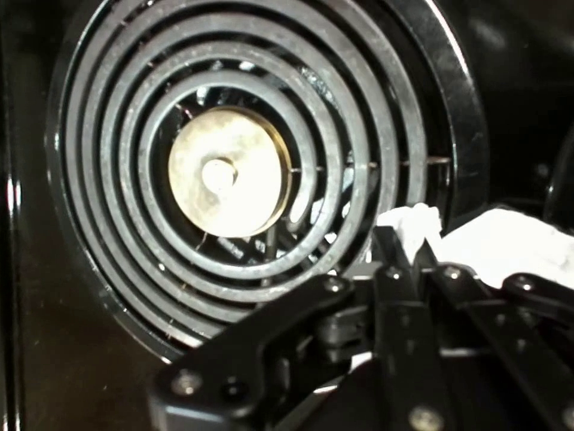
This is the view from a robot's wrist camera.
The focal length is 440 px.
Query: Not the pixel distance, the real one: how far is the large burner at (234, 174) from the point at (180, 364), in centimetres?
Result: 12.6 cm.
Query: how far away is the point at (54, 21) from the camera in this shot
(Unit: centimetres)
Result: 24.7 cm.
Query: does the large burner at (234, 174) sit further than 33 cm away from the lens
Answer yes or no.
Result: No.
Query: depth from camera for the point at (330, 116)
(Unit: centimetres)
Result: 19.1 cm.
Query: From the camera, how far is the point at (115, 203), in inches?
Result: 9.6 in.
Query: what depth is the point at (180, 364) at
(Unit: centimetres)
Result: 9.3 cm.
